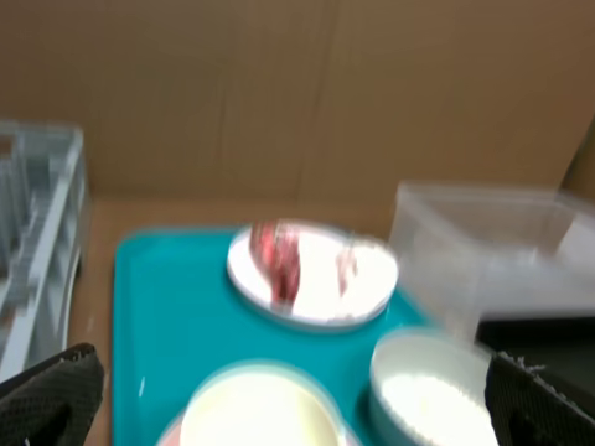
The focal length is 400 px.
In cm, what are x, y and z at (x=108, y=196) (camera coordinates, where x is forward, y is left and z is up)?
(57.9, 27.3, 3.8)

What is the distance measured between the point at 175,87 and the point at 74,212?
0.773ft

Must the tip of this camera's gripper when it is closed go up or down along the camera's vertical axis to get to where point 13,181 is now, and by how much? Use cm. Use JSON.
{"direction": "up", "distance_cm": 7.7}

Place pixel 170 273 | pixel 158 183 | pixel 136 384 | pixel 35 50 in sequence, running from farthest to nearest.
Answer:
pixel 158 183, pixel 35 50, pixel 170 273, pixel 136 384

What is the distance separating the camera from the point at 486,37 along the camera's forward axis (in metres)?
0.68

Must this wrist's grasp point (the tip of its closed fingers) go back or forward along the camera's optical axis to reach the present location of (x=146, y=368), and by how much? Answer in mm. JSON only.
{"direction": "forward", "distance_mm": 221}

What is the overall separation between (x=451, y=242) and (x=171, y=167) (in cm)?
39.9

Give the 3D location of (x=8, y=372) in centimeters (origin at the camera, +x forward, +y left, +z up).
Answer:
(17.4, 12.7, -6.5)

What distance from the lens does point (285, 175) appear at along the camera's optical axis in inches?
26.25

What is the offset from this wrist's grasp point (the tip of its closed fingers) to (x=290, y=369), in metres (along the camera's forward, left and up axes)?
(0.249, 0.005, -0.092)

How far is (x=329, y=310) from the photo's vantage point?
0.42 meters

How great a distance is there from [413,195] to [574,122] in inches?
23.08

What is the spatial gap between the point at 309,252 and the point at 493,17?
0.51 metres

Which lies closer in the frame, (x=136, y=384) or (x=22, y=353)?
(x=22, y=353)

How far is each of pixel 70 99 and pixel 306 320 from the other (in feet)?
1.33

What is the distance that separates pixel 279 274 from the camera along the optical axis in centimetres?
43.6

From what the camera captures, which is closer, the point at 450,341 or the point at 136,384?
the point at 136,384

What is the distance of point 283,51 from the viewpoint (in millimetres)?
568

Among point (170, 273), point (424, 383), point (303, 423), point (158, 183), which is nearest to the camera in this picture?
point (303, 423)

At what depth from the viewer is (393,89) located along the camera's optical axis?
2.168 feet

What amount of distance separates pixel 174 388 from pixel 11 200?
27.2cm

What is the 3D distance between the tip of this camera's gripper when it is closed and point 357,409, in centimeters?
25.6

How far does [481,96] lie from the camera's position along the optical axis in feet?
2.40

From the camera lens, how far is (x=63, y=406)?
0.08 metres

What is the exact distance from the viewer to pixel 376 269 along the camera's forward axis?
485 mm

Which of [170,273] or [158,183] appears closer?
[170,273]

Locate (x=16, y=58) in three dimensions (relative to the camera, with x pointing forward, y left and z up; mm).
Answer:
(465, 328, 192)
